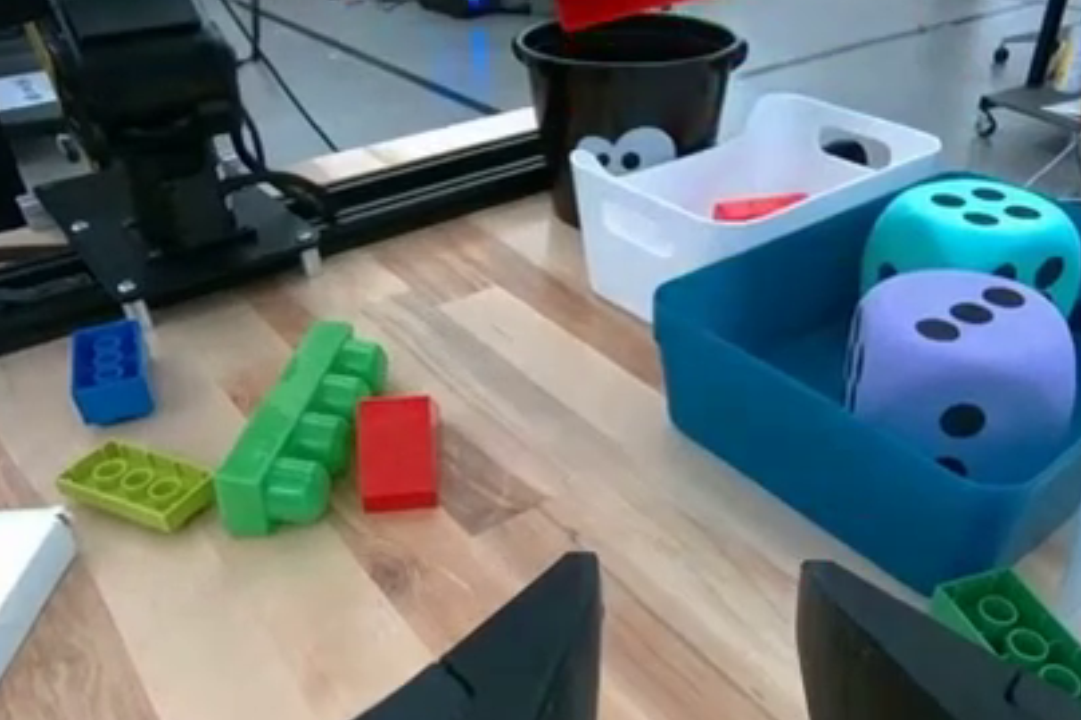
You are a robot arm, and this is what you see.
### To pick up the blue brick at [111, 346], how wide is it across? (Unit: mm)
I'd put it at 37 mm.

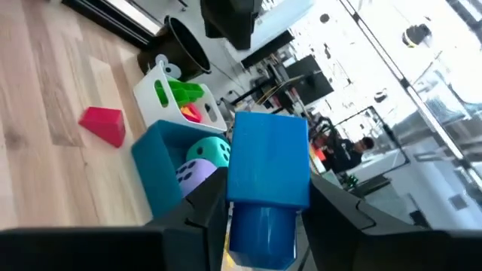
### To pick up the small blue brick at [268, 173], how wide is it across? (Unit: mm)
I'd put it at 31 mm.

